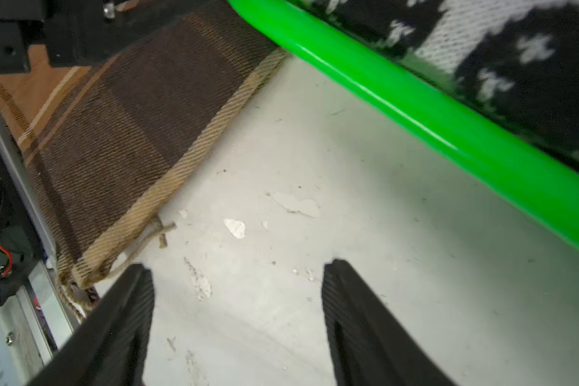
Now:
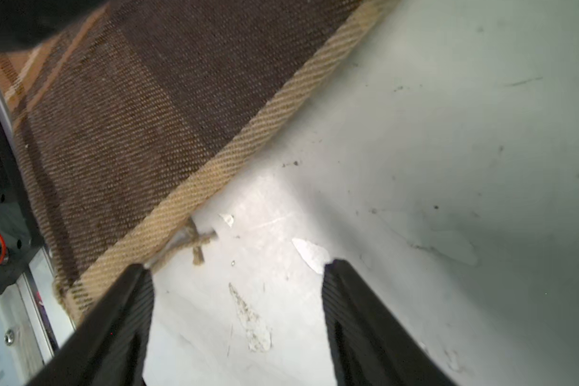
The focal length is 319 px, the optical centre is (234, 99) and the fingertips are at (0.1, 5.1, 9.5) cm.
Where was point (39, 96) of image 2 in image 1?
[49, 138]
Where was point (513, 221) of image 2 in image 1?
[335, 189]
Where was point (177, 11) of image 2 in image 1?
[148, 77]
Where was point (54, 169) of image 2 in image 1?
[61, 187]
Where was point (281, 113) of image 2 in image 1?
[210, 136]
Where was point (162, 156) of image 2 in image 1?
[138, 170]
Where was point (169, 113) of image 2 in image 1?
[143, 142]
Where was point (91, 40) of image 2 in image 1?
[89, 97]
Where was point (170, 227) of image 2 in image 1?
[144, 216]
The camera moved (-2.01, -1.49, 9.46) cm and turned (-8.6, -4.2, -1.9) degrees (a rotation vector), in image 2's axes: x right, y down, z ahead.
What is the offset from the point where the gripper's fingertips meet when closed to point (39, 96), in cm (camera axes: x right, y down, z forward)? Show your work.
Match in image 1: (49, 138)
Lens distortion: small
With the camera's turn undone = (49, 138) rotated by (8.6, 4.2, 1.9) degrees = (80, 84)
Parallax in x = 80 - 39 = 41 px
Pixels from centre = 80 - 234 = -154 px
Depth = (focal length * move right - pixels from centre * move ahead) / parallax = (319 * (-2.01) - (-154) * 9.46) / 41 = (-641.19 - (-1456.84)) / 41 = 815.65 / 41 = 19.9 cm
Right of the camera = (x - centre x) * depth / focal length = (39 - 234) * 19.9 / 319 = -12.2 cm
Down from the camera = (y - centre y) * depth / focal length = (96 - 99) * 19.9 / 319 = -0.2 cm
Offset = (right, down, depth) - fingertips = (-12.2, -0.2, 19.9) - (0.1, 5.1, 9.5) = (-12.3, -5.3, 10.4) cm
Is that point where the fingertips would close? no
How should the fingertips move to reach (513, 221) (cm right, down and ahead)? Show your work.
Match in image 1: (335, 189)
Lens distortion: small
With the camera's turn undone = (335, 189) rotated by (8.6, 4.2, 1.9) degrees = (356, 144)
Parallax in x = 356 - 513 = -157 px
Pixels from centre = 356 - 234 = 122 px
Depth = (focal length * move right - pixels from centre * move ahead) / parallax = (319 * (-2.01) - 122 * 9.46) / (-157) = (-641.19 - 1154.12) / (-157) = -1795.31 / (-157) = 11.4 cm
Right of the camera: about 10.0 cm
Down from the camera: about 4.1 cm
Offset = (right, down, depth) - fingertips = (10.0, 4.1, 11.4) - (0.1, 5.1, 9.5) = (9.9, -1.0, 1.9) cm
Is that point where the fingertips would close? no
